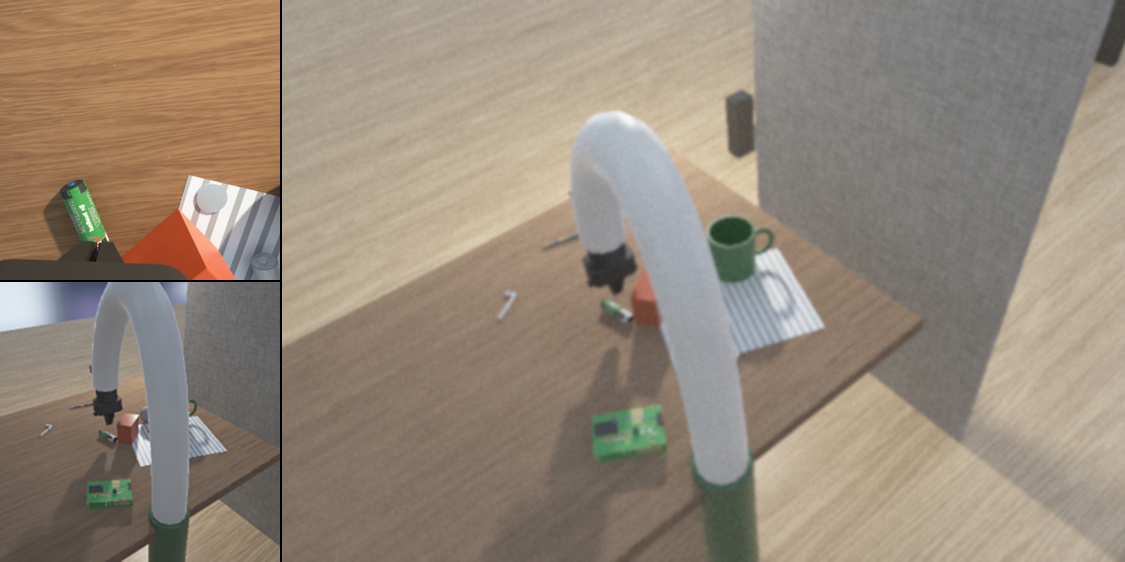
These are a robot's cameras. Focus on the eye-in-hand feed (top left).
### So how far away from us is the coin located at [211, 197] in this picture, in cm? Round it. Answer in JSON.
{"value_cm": 19}

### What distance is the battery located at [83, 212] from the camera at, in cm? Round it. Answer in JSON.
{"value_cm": 17}

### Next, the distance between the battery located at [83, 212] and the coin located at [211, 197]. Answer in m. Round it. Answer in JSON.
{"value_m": 0.09}

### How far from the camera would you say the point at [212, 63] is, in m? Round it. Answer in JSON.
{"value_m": 0.17}

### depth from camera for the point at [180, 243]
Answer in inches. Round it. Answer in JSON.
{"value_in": 6}

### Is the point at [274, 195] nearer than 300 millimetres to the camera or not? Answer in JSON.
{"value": true}

